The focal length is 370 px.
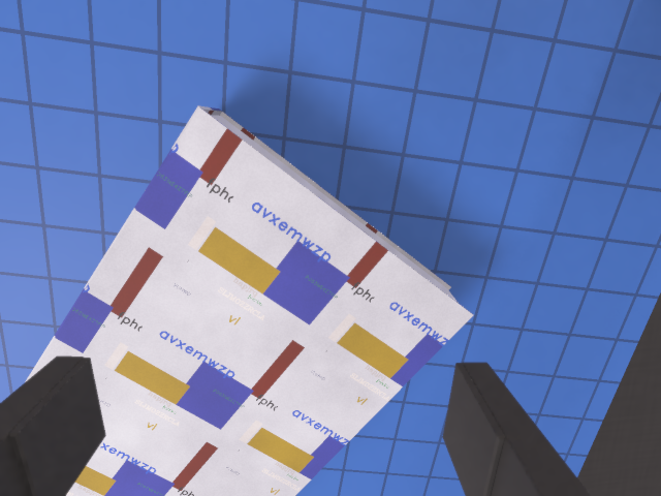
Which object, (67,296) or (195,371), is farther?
(67,296)

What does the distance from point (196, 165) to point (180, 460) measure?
160mm

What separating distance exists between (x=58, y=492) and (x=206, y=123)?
124 mm

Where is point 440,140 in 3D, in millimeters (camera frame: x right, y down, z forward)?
(55, -54, 186)

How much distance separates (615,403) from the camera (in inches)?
9.52

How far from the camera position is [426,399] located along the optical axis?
236mm

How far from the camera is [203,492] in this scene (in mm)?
211

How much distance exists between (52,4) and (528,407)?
33.4 cm

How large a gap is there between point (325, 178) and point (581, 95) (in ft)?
0.427

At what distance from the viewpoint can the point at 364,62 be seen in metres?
0.174

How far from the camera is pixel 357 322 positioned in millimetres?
180

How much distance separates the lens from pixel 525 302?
0.216m

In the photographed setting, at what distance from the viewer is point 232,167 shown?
0.155 metres

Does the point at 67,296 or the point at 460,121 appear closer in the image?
the point at 460,121

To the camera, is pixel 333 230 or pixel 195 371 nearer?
pixel 333 230

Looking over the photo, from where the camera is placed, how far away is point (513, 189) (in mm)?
195

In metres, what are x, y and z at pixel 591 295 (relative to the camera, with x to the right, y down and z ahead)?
(0.150, 0.027, 0.215)
